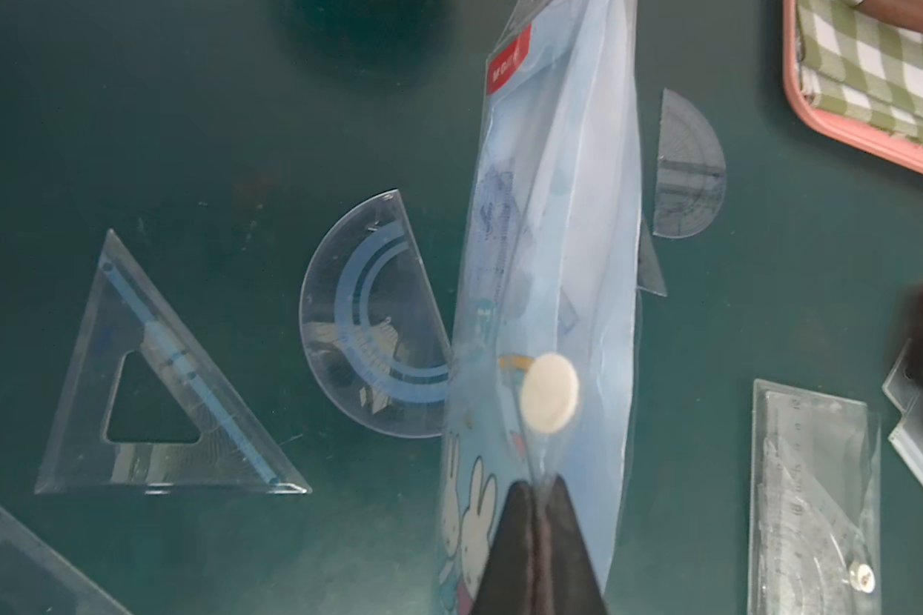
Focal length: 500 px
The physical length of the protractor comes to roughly 9.3 cm.
